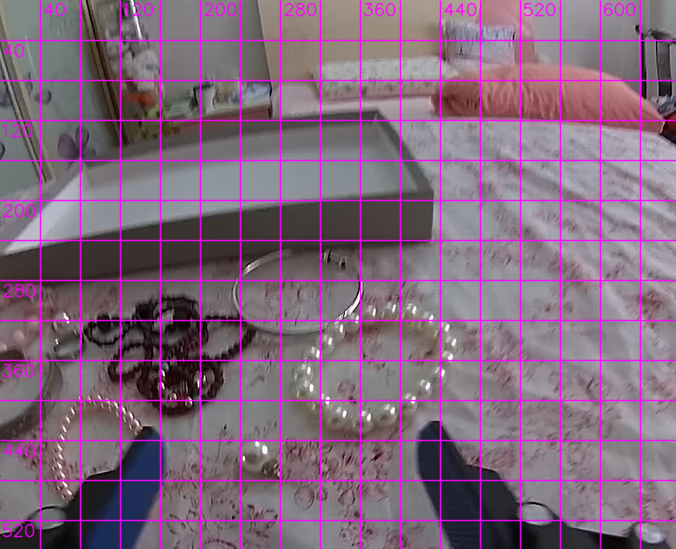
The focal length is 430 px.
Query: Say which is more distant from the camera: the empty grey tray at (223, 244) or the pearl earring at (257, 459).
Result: empty grey tray
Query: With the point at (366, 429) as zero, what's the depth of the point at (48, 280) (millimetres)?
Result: 102
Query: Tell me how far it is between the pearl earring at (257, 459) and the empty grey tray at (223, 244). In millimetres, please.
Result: 146
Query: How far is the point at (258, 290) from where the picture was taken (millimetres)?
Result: 234
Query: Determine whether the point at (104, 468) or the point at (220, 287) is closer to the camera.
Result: point at (104, 468)
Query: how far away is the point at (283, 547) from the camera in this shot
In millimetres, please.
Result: 119
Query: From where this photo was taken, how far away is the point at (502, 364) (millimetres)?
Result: 177
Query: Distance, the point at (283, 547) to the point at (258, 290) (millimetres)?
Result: 143
